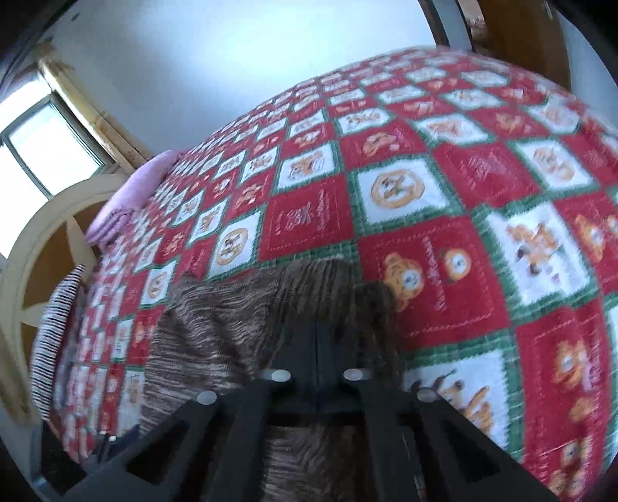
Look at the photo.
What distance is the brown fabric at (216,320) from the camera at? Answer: 18.0cm
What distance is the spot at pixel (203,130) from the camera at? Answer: 159.0cm
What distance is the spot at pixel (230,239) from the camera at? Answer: 28.3cm
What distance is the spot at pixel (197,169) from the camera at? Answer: 61.0cm
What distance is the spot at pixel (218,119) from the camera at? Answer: 153.8cm
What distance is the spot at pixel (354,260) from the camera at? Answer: 17.8cm
